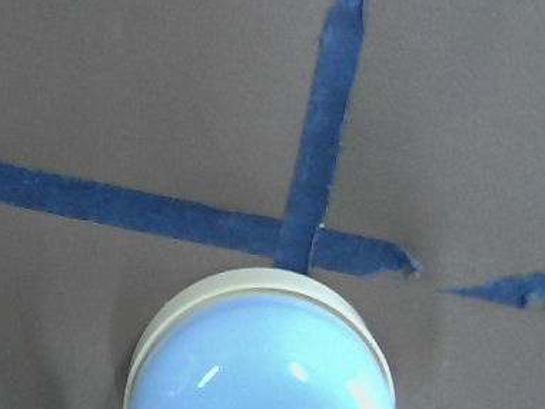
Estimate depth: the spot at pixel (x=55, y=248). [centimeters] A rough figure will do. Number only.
16

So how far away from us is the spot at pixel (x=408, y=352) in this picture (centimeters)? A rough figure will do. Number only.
17

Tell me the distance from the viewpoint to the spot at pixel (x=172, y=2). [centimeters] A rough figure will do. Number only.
16

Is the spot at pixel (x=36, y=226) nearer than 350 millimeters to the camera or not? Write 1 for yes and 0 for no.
1

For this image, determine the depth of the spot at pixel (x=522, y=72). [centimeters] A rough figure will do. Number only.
17

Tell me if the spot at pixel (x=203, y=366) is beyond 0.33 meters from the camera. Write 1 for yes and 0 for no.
0

